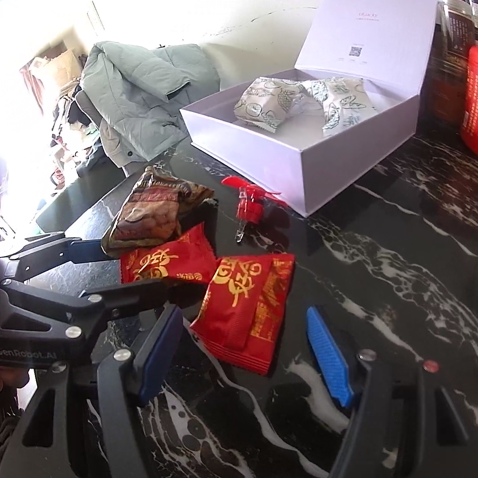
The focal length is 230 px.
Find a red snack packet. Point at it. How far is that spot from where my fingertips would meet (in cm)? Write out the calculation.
Where the fingertips would meet: at (245, 311), depth ≈ 12.9 cm
Red snack packet: at (240, 319), depth ≈ 11.8 cm
Ahead = object depth - fingertip depth = 11.8 - 12.9 = -1.1 cm
Right of the fingertips ≈ -0.3 cm
Down from the fingertips ≈ 0.1 cm
Straight-line distance = √(ahead² + right² + down²) = √((-1.1)² + (-0.3)² + 0.1²) = 1.1 cm
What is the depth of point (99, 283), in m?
0.20
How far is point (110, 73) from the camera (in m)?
0.53
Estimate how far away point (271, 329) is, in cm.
12.4
